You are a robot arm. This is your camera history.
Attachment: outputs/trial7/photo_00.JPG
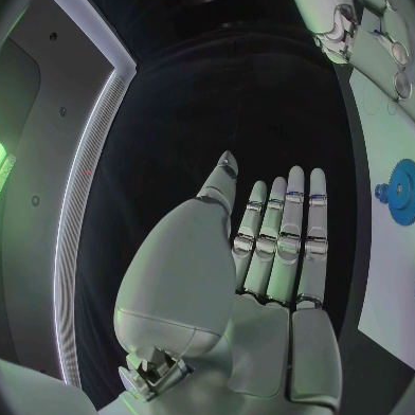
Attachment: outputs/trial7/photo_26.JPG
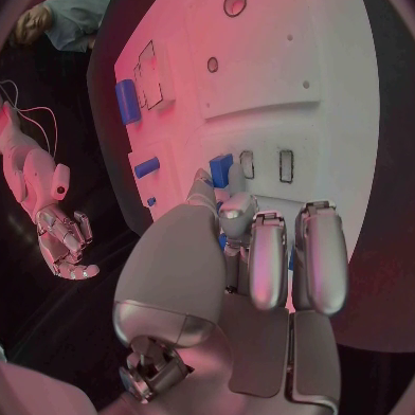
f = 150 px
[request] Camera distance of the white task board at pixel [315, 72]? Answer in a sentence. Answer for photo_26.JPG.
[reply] From the look of it, the white task board at pixel [315, 72] is 6.8 centimetres from the camera.
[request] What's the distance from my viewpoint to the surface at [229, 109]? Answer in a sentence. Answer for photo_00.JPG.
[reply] The distance from the camera to the surface at [229, 109] is 56.4 centimetres.
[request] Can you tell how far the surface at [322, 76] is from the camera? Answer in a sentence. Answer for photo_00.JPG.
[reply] From the look of it, the surface at [322, 76] is 41.0 centimetres from the camera.
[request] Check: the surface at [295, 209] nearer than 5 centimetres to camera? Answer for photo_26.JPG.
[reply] Nope.
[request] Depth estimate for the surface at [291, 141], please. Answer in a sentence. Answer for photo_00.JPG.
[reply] From where the picture was taken, the surface at [291, 141] is about 42.6 centimetres away.
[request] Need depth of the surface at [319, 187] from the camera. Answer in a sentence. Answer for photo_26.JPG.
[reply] Looking through the camera, the surface at [319, 187] is about 10.2 centimetres away.
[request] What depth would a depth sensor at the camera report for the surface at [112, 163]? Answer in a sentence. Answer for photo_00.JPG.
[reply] The estimated depth of the surface at [112, 163] from the camera is 91.3 centimetres.
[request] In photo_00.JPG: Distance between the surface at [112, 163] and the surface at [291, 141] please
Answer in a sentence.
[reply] The estimated distance from the surface at [291, 141] to the surface at [112, 163] is 109.0 centimetres.
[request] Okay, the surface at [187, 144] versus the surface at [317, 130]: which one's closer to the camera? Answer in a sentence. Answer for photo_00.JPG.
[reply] Of the surface at [317, 130] and the surface at [187, 144], the one nearer the lens is the surface at [317, 130].
